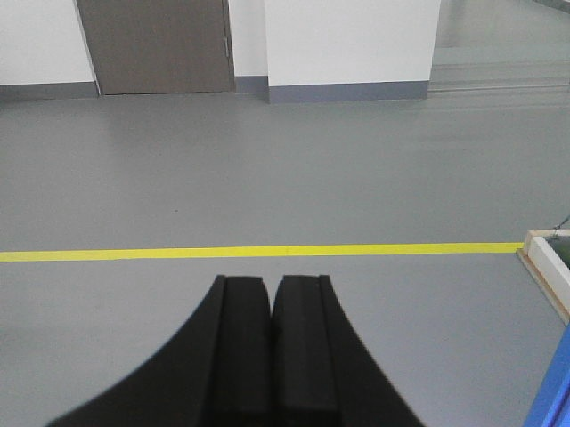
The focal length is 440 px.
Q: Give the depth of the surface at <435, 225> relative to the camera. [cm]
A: About 158.1 cm from the camera.
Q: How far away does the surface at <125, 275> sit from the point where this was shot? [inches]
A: I'd estimate 56.6 in.
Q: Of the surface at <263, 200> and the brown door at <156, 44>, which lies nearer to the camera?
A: That's the surface at <263, 200>.
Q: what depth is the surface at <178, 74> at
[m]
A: 2.882 m or so.
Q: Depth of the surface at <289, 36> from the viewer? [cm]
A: I'd estimate 249.8 cm.
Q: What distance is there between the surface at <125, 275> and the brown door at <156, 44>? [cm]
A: ~182.6 cm
